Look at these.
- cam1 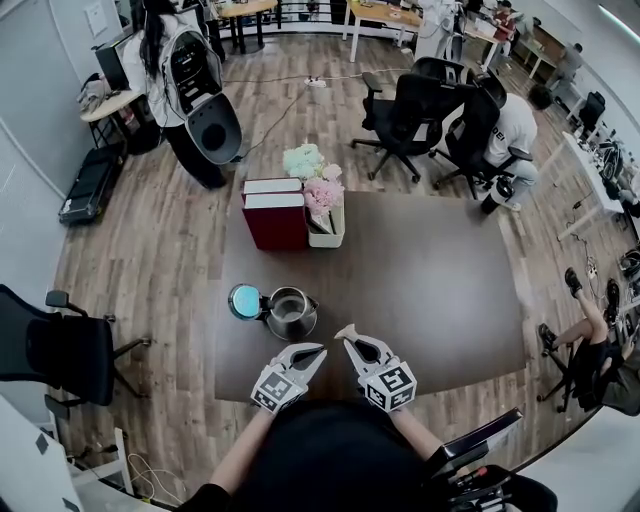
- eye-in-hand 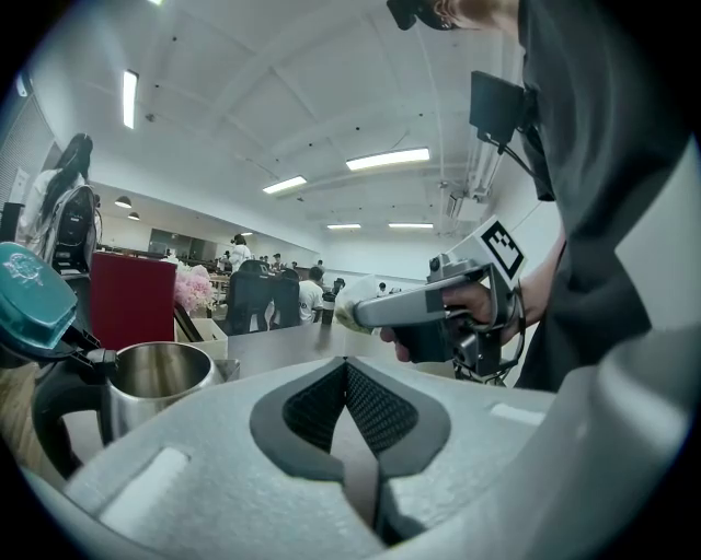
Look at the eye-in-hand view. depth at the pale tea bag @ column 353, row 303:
153 mm
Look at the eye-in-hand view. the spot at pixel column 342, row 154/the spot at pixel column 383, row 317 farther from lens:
the spot at pixel column 342, row 154
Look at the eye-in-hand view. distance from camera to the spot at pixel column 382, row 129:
2255 mm
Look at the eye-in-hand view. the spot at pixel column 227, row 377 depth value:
141 mm
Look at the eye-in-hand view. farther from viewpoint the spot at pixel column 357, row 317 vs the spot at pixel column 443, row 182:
the spot at pixel column 443, row 182
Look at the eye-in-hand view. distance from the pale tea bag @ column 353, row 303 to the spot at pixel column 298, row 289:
1597 mm
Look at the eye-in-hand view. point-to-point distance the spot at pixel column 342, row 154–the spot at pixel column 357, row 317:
3873 mm
